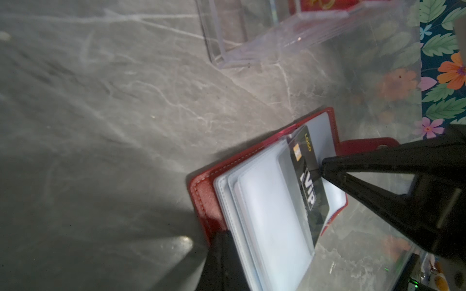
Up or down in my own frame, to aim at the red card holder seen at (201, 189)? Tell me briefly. Up, toward the red card holder.
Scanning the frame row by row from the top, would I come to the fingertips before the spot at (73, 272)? Yes.
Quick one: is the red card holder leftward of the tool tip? yes
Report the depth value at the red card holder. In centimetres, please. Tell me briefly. Close to 8.9 centimeters.
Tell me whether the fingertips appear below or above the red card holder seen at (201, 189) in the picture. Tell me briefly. The fingertips appear below the red card holder seen at (201, 189) in the picture.
